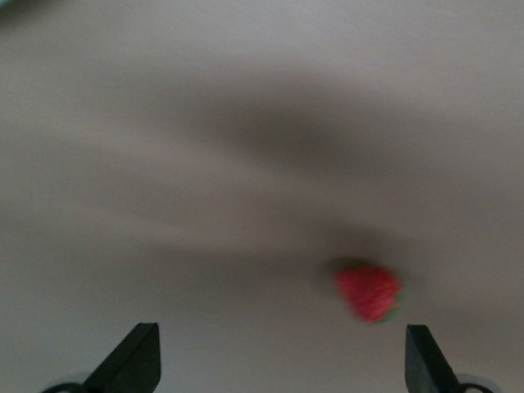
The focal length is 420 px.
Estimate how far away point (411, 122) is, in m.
0.220
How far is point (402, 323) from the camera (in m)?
0.262
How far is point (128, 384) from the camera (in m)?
0.124
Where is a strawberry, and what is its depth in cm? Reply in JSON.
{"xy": [369, 286], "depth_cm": 24.3}
